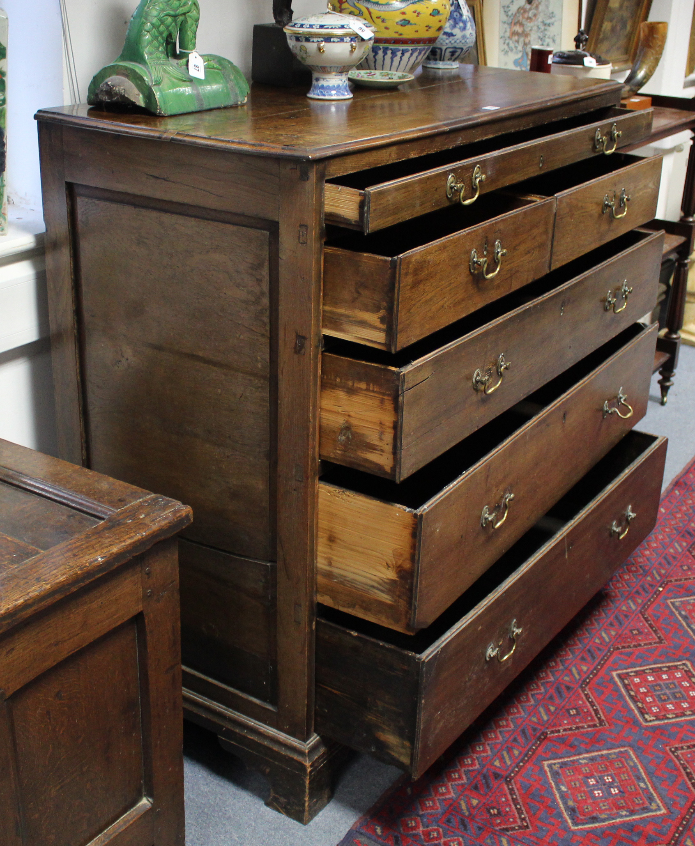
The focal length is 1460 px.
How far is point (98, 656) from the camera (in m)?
3.21
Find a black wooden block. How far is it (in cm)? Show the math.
Pixel: (276, 58)
Edge pixels: (254, 26), (294, 85)
Size in pixels = sqrt((294 - 254)^2 + (85 - 26)^2) = 71 px
Physical size: about 20.3 cm
Depth = focal length * physical size / size in pixels = 1460 * 20.3 / 71 = 417.4 cm
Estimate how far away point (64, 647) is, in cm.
309.3
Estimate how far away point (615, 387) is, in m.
4.57
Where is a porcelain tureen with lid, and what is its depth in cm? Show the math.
Pixel: (329, 50)
Edge pixels: (327, 12), (334, 99)
Size in pixels = sqrt((334 - 327)^2 + (99 - 12)^2) = 87 px
Physical size: about 23.0 cm
Depth = focal length * physical size / size in pixels = 1460 * 23.0 / 87 = 386.0 cm
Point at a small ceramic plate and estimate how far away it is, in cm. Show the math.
Pixel: (379, 78)
Edge pixels: (348, 76), (413, 79)
Size in pixels = sqrt((413 - 348)^2 + (79 - 76)^2) = 65 px
Physical size: about 18.5 cm
Depth = focal length * physical size / size in pixels = 1460 * 18.5 / 65 = 415.5 cm
